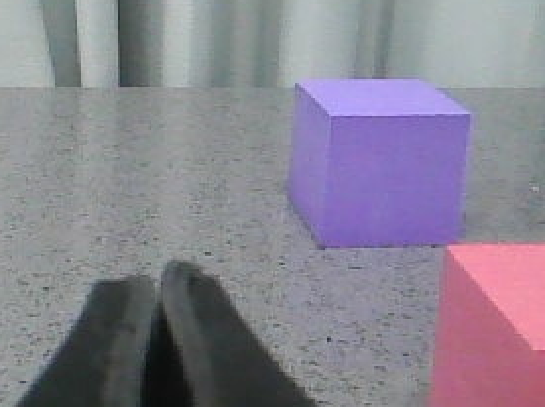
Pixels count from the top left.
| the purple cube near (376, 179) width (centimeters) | 7.9 |
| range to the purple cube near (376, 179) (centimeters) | 41.0 |
